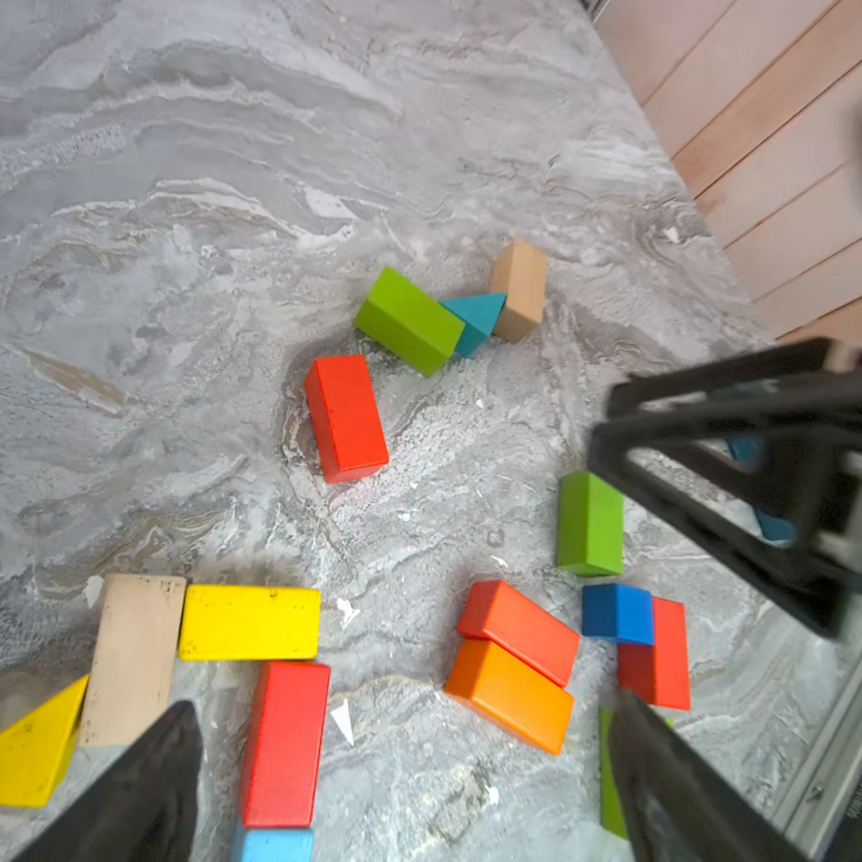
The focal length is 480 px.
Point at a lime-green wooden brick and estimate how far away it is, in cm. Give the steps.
Pixel: (400, 318)
Opposite edges: (369, 294), (452, 352)
Size in the image = sqrt((452 - 369)^2 + (352 - 294)^2) = 101 px
Real size ≈ 5.8 cm
Depth = focal length * real size / size in the image = 480 * 5.8 / 101 = 27.6 cm
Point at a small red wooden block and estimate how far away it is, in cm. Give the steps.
Pixel: (353, 447)
Opposite edges: (332, 357), (359, 478)
Size in the image = sqrt((359 - 332)^2 + (478 - 357)^2) = 124 px
Real size ≈ 6.2 cm
Depth = focal length * real size / size in the image = 480 * 6.2 / 124 = 24.0 cm
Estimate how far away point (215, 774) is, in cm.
21.5
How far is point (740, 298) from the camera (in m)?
0.490
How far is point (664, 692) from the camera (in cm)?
29.0
